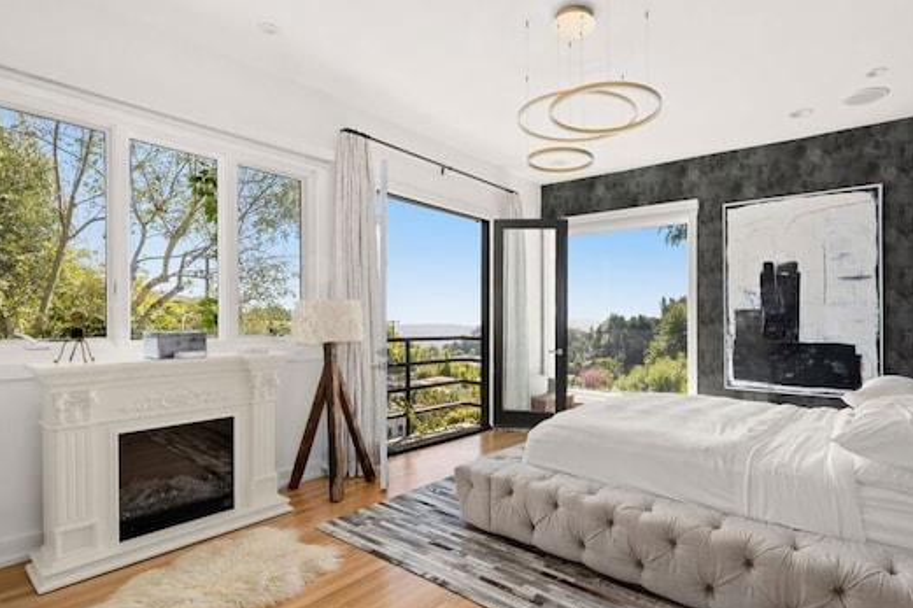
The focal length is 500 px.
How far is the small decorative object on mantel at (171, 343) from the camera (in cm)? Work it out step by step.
Endpoints: (143, 345), (207, 344)
Actual span ≈ 36.0 cm
Span in pixels = sqrt((207 - 143)^2 + (345 - 344)^2) = 64 px
Distance from the camera = focal length * actual span / span in pixels = 500 * 36.0 / 64 = 281.2 cm
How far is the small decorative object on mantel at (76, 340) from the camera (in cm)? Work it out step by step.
Endpoints: (73, 312), (73, 361)
Actual span ≈ 26.3 cm
Span in pixels = 361 - 312 = 49 px
Distance from the camera = focal length * actual span / span in pixels = 500 * 26.3 / 49 = 268.4 cm
